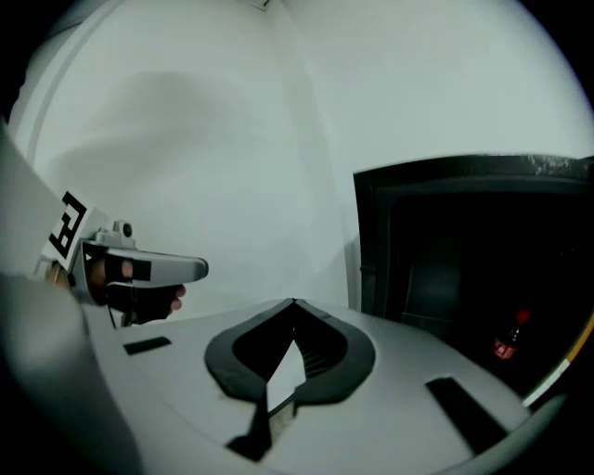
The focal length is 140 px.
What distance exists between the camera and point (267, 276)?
47.0 cm

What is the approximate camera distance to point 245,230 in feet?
1.361

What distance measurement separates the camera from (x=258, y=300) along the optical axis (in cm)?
44.3

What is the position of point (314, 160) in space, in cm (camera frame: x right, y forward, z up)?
(6.8, 49.9, 27.5)

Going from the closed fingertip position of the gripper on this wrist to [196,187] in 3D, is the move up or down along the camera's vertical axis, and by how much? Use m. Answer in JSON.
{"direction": "up", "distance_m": 0.171}

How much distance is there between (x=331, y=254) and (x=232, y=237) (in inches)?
14.70

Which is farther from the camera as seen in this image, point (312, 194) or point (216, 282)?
point (312, 194)

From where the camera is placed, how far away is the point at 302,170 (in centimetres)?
54.5

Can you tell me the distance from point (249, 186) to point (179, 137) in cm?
24.6

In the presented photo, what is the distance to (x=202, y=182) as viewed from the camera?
1.061 feet

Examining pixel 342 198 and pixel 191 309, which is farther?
pixel 342 198

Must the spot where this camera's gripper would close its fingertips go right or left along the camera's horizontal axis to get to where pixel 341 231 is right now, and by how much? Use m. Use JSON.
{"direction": "right", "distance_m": 0.170}

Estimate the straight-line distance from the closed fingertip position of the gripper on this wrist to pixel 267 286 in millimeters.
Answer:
399

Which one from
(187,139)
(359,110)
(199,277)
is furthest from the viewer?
(359,110)

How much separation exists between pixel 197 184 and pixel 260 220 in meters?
0.215

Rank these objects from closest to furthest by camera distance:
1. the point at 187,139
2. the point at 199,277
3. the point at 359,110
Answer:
the point at 199,277 → the point at 187,139 → the point at 359,110

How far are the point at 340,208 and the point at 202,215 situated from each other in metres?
0.438

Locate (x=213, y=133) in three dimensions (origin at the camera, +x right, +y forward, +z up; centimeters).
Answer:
(-24.5, 32.6, 29.4)

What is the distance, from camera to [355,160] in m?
0.446

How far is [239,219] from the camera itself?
1.317 ft

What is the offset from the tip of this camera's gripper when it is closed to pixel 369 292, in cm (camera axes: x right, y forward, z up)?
(10.3, 5.7, -2.5)

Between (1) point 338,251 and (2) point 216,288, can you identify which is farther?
(1) point 338,251

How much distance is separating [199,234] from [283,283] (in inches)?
13.32

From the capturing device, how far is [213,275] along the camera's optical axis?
13.64 inches

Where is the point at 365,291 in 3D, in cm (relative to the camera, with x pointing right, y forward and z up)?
(9.2, 16.9, -7.9)

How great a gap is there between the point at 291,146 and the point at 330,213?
0.326 m

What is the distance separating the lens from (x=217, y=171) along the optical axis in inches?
13.74
